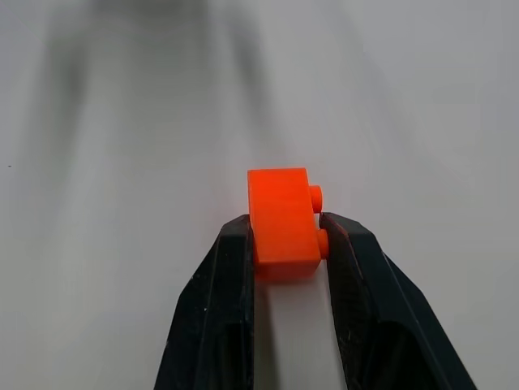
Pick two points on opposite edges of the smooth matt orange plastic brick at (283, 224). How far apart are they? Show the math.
Real span: about 1.8 cm
Endpoints: (251, 228), (316, 221)
Apparent span = sqrt((316 - 251)^2 + (228 - 221)^2) = 65 px
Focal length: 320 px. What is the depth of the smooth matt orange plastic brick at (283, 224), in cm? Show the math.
Depth = focal length * real span / apparent span = 320 * 1.8 / 65 = 8.9 cm
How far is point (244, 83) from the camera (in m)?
0.15
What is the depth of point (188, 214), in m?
0.12
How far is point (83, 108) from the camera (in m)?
0.14
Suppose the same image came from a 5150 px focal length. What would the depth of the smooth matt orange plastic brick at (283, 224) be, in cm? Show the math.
Depth = focal length * real span / apparent span = 5150 * 1.8 / 65 = 142.6 cm
